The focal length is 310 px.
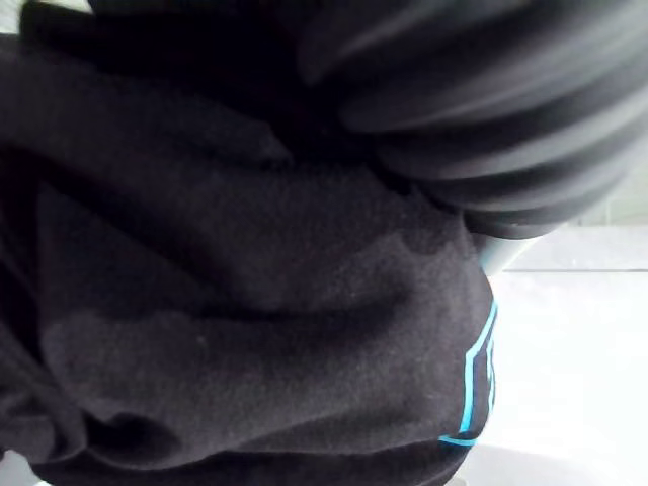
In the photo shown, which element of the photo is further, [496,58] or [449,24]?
[496,58]

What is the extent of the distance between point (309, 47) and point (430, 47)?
17 millimetres

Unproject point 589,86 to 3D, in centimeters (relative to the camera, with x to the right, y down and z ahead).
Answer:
(3.5, -2.3, 4.1)

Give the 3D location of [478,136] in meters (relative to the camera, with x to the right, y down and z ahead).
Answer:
(0.037, -0.030, 0.077)

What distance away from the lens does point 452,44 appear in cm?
6.3

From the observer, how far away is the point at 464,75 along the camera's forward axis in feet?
0.248

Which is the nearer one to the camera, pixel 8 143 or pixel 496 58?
pixel 8 143

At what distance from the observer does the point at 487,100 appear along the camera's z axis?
0.251 ft

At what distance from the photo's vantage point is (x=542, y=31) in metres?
0.038

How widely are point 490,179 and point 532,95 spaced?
3.3 cm

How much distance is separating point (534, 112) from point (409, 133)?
0.086 ft

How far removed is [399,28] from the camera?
0.126 ft

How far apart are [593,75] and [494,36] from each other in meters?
0.015

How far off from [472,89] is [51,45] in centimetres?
8.8

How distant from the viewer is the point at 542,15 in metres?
0.039

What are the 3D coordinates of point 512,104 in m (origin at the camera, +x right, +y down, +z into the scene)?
(0.044, -0.036, 0.074)

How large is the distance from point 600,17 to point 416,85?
0.087ft

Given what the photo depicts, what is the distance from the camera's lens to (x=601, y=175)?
50mm

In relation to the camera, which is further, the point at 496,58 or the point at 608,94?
the point at 496,58

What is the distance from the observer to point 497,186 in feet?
0.173

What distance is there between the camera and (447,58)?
6.8 cm
